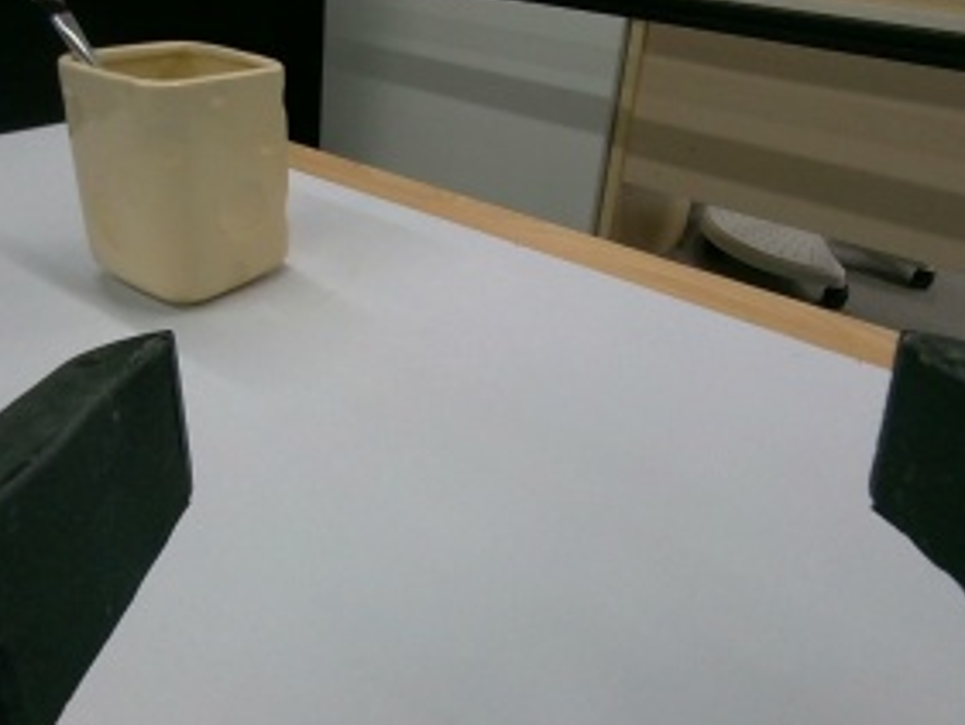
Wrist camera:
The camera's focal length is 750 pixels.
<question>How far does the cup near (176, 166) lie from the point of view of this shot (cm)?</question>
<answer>32.4 centimeters.</answer>
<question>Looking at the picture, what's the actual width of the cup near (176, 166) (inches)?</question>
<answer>3.9 inches.</answer>
